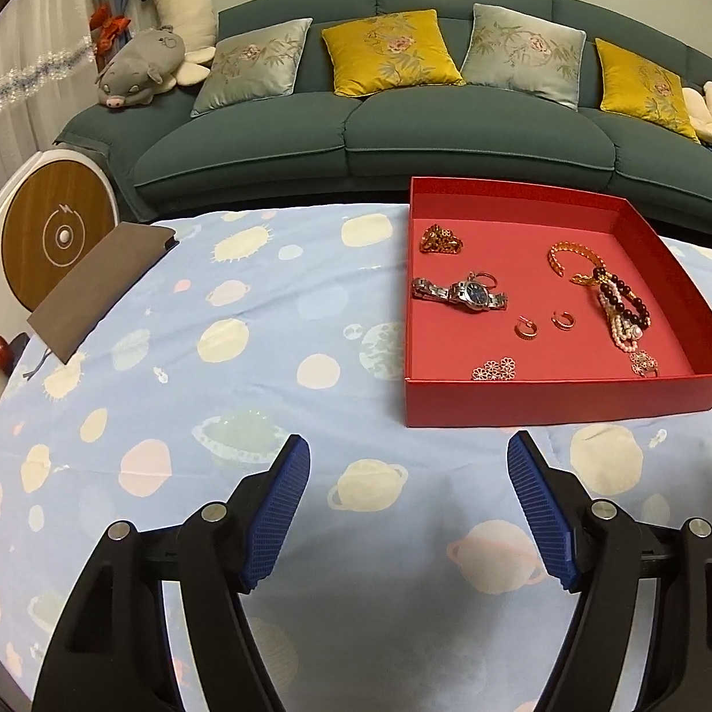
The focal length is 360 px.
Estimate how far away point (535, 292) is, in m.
0.284
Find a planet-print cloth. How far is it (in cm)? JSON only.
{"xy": [409, 593], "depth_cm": 14.7}
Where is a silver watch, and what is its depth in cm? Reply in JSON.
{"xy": [470, 292], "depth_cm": 26.1}
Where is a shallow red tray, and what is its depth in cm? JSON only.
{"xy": [448, 344], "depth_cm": 24.7}
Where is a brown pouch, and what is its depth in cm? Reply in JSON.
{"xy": [121, 258], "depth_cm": 31.2}
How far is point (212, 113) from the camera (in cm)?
86.1
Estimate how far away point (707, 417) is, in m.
0.201
